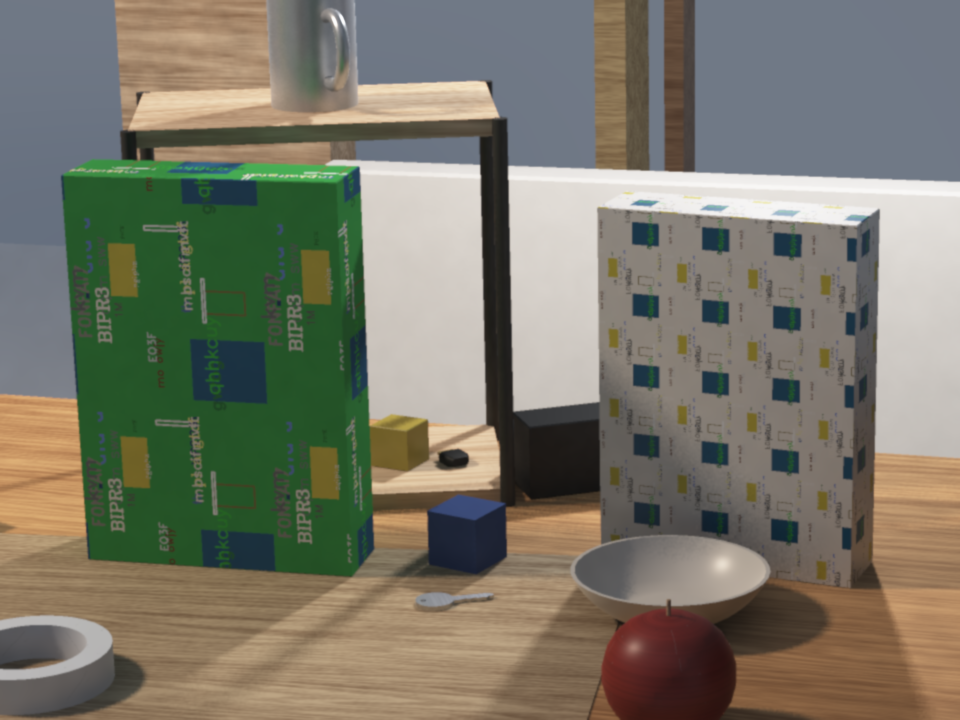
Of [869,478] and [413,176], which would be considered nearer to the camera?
[869,478]

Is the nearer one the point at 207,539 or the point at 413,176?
the point at 207,539

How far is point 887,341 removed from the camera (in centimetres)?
291.9

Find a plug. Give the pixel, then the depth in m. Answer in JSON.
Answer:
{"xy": [453, 457], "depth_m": 1.986}

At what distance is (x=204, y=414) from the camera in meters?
1.786

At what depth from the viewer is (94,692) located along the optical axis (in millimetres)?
1595

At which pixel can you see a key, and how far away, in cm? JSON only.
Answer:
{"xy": [446, 600], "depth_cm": 173.6}

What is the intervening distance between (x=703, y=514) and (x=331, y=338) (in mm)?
295

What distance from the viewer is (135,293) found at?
1773 mm

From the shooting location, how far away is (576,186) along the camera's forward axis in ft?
9.768

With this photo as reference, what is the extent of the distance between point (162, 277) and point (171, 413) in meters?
0.101

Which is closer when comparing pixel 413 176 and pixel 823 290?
pixel 823 290

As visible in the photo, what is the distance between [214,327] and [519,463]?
31.7cm

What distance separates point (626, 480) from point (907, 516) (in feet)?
0.787

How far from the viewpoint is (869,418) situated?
1.755m

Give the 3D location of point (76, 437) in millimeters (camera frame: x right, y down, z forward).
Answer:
(-347, 67, 2136)

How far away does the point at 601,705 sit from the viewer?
1567 millimetres

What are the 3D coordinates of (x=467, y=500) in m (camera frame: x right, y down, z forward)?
(-0.009, 0.103, 1.823)

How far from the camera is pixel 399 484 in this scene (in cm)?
195.3
